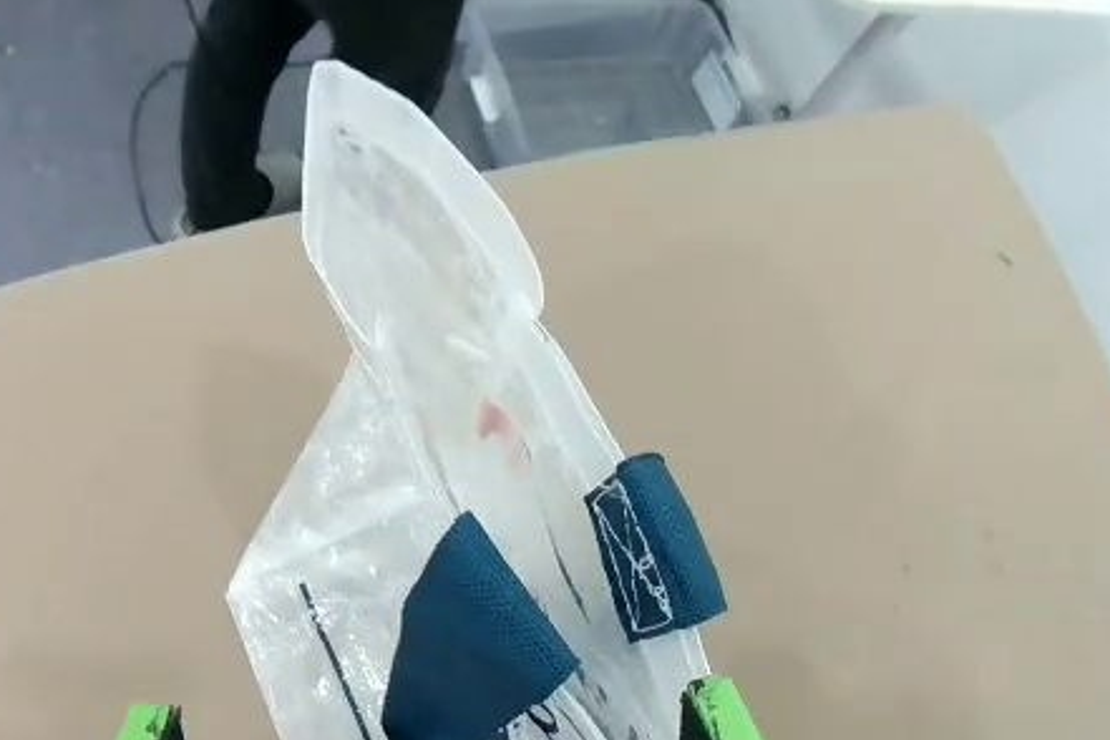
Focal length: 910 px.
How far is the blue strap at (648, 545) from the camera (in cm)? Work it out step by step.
Actual size ≈ 2.0 cm
Endpoints: (601, 560), (698, 531)
Size in pixels = sqrt((698 - 601)^2 + (560 - 531)^2) = 101 px
Distance from the camera = focal length * actual size / size in pixels = 910 * 2.0 / 101 = 18.0 cm
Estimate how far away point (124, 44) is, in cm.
155.4
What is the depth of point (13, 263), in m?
1.368
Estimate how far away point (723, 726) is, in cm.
12.2
